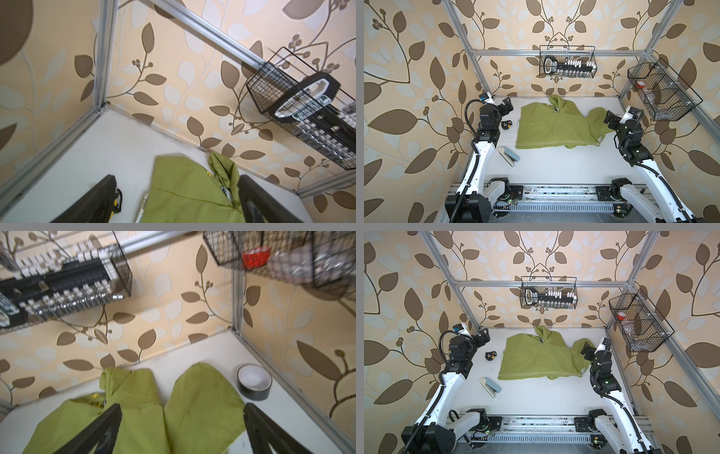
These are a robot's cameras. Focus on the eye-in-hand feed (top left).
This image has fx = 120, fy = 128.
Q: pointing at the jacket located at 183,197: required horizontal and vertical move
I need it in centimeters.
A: Right: 2.0 centimeters and down: 32.1 centimeters
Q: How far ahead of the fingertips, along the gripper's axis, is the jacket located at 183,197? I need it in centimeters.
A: About 17.9 centimeters
